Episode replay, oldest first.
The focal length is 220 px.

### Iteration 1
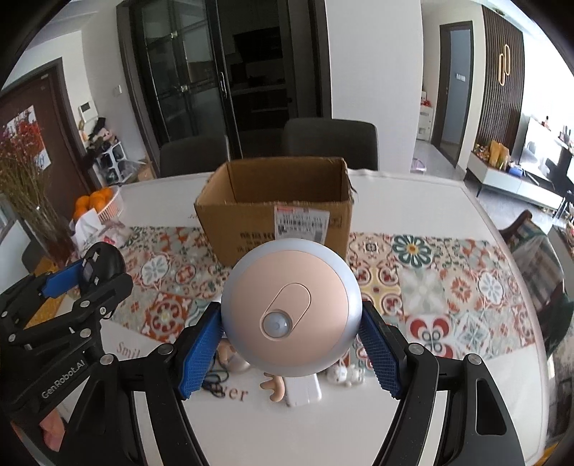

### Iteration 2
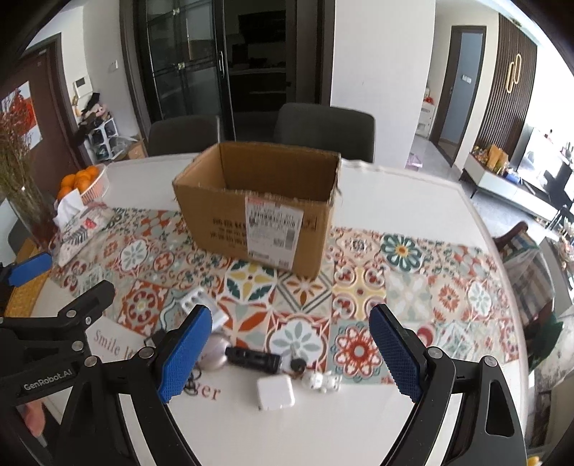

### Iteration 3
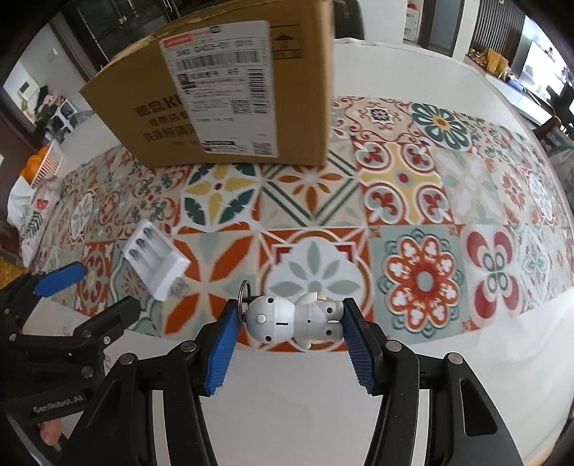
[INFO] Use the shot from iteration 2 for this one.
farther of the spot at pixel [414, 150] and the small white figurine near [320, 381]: The spot at pixel [414, 150].
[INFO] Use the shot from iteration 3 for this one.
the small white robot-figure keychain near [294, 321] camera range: 4.1 inches.
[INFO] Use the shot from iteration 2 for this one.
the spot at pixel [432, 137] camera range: 108.3 inches.
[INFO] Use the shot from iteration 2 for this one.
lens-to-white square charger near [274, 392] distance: 9.0 inches.
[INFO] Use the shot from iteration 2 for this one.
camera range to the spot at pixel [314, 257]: 12.3 inches.
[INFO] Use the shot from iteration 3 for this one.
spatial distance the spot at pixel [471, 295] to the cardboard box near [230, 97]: 10.1 inches.
